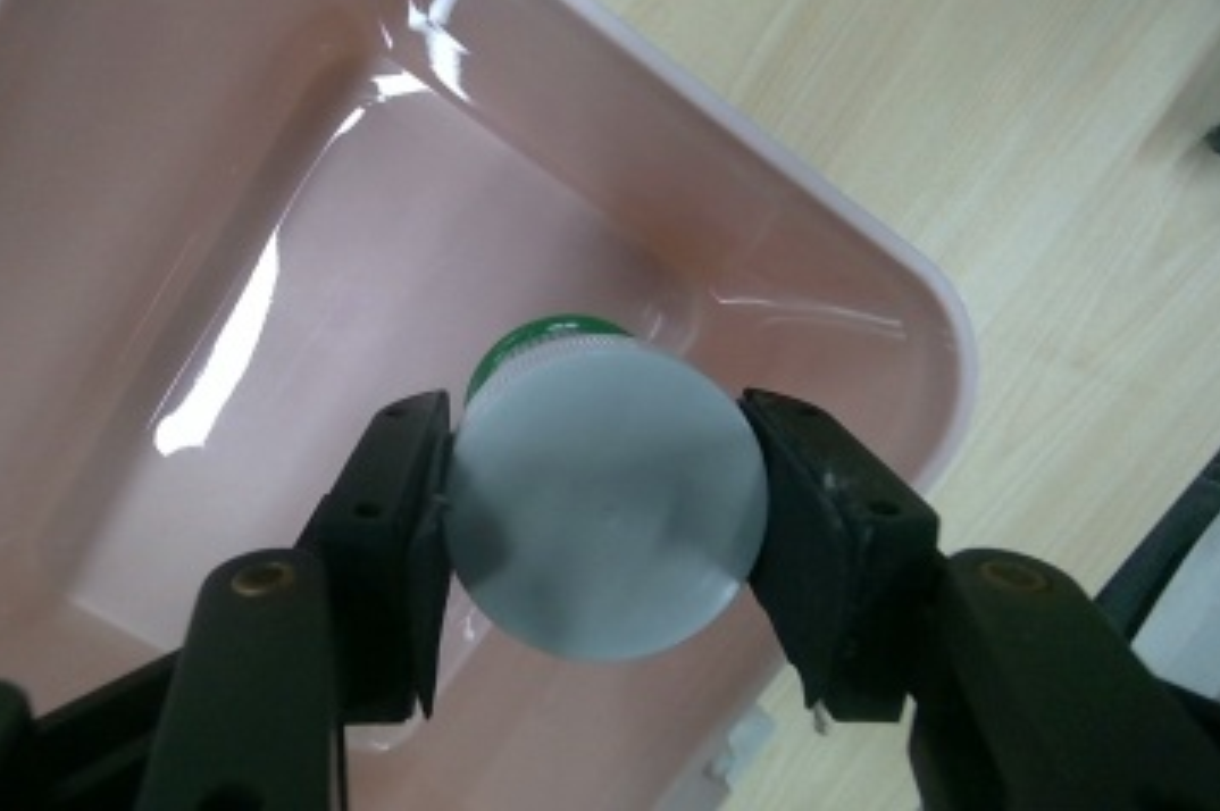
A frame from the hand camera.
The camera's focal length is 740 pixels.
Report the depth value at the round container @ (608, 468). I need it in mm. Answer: 89
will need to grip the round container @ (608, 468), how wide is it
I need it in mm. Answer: 39
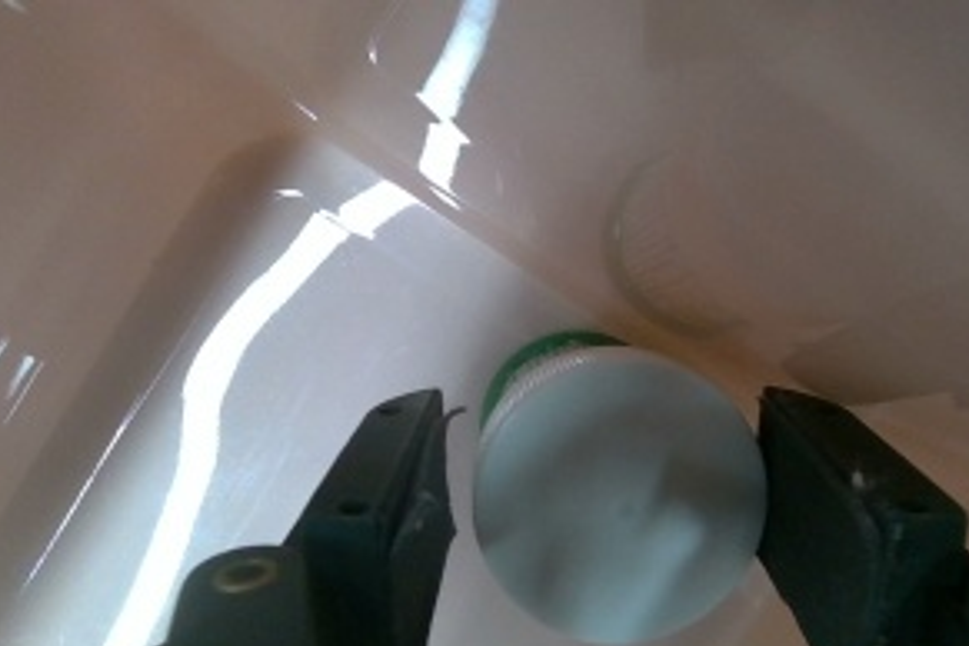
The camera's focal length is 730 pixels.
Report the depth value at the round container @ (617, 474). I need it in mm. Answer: 90
